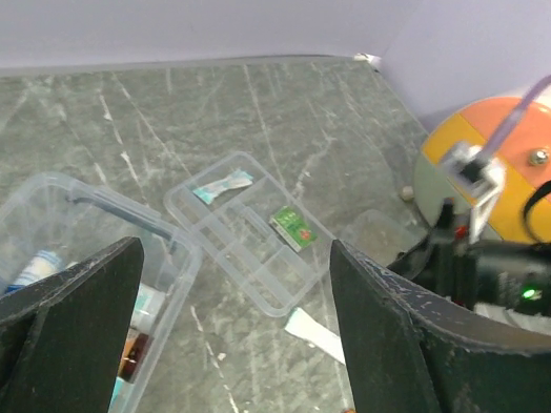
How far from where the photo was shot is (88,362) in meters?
0.108

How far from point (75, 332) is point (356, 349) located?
0.078 meters

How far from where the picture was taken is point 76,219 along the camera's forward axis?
1.373 feet

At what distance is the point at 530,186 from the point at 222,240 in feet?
1.308

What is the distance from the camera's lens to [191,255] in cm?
36.2

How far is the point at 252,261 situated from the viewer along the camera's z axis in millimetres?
523

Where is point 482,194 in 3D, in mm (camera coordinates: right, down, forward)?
(164, -9, 336)

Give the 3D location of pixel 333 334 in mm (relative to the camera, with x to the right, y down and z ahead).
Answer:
(71, 157, 509)

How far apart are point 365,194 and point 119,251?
0.579m

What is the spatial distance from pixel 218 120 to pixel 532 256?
1.503ft

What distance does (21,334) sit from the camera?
0.250 ft

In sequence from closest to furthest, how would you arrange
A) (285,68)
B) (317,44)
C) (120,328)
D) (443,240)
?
(120,328) < (443,240) < (285,68) < (317,44)

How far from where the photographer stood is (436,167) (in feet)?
2.045

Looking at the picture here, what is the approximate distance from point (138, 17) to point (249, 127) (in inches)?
9.17

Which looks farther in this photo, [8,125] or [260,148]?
[260,148]

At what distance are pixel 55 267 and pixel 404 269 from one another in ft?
1.158

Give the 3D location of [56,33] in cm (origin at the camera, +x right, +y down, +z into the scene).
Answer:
(-30.5, -24.2, 54.8)

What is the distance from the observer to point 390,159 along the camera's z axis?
0.756 metres

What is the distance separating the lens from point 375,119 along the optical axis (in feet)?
2.663

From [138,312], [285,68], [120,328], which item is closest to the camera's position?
[120,328]

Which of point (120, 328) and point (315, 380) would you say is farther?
point (315, 380)

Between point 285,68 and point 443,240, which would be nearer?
point 443,240

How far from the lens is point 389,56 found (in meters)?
0.959
